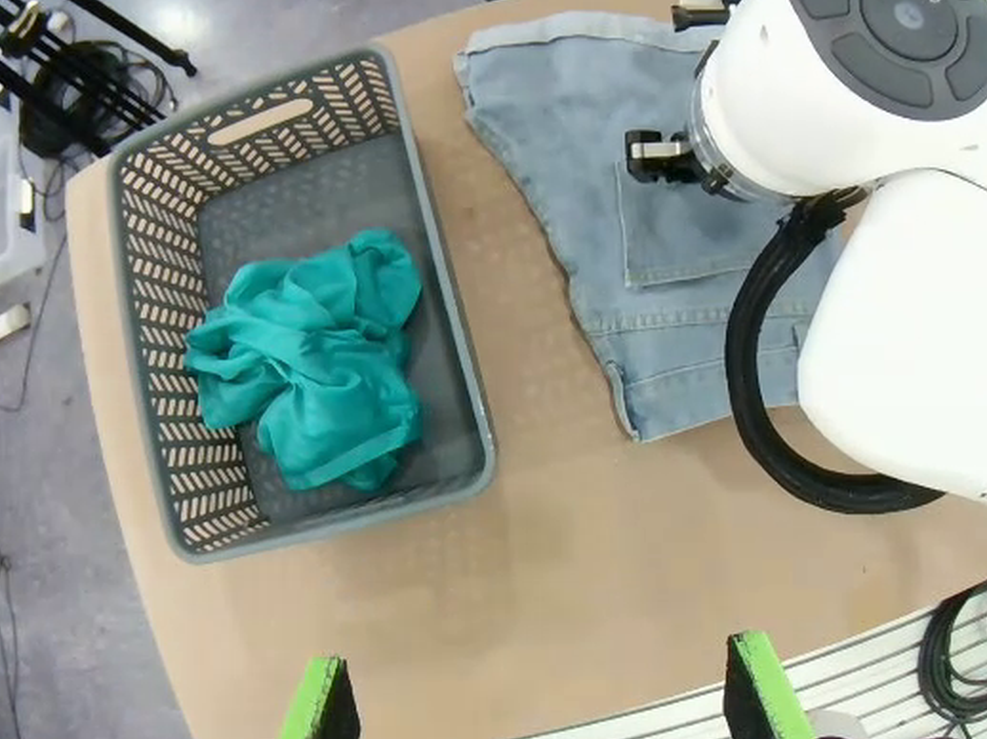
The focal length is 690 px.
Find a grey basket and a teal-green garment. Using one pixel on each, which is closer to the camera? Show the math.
Grey basket: pixel (303, 160), depth: about 52.1 cm
Teal-green garment: pixel (303, 345), depth: about 40.0 cm
Comparison: 40.0 < 52.1
Answer: teal-green garment
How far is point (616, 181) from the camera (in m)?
0.49
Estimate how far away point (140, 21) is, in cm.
145.3
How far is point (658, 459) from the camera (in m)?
0.51
